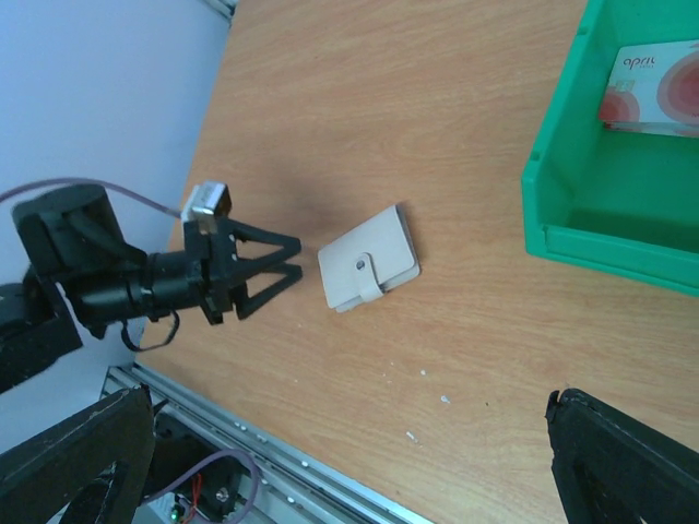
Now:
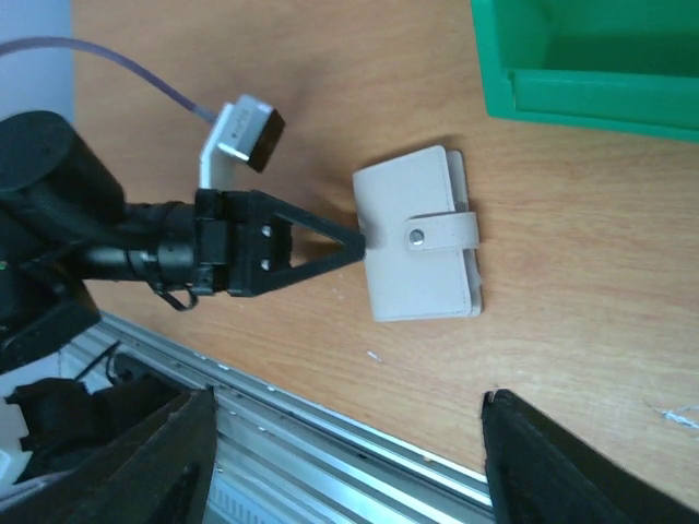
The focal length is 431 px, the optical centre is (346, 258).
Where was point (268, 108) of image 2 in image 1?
moved
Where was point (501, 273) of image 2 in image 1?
[528, 374]
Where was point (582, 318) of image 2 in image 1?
hidden
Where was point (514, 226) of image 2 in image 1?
[541, 338]
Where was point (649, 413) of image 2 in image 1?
hidden
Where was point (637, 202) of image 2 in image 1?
[635, 330]
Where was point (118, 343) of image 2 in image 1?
[162, 403]
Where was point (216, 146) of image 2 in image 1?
moved
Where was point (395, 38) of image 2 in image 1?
[460, 191]
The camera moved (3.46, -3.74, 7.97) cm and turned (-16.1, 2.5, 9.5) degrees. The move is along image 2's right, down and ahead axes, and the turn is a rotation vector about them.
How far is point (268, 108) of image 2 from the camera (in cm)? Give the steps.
Match in image 1: it moved, so can't triangulate
Estimated depth ~ 28.0 cm
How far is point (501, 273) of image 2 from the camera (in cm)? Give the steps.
Match in image 1: (528, 374)
Lens distortion: small
Corrected for the turn = (528, 374) rotated by (16.1, -2.5, -9.5) degrees = (508, 221)
Disparity in y = 221 - 273 = -52 px
Pixels from centre = 221 - 258 = -37 px
Depth = (focal length * move down - pixels from centre * move ahead) / disparity = (431 * (-3.74) - (-37) * 7.97) / (-52) = (-1611.94 - (-294.89)) / (-52) = -1317.05 / (-52) = 25.3 cm
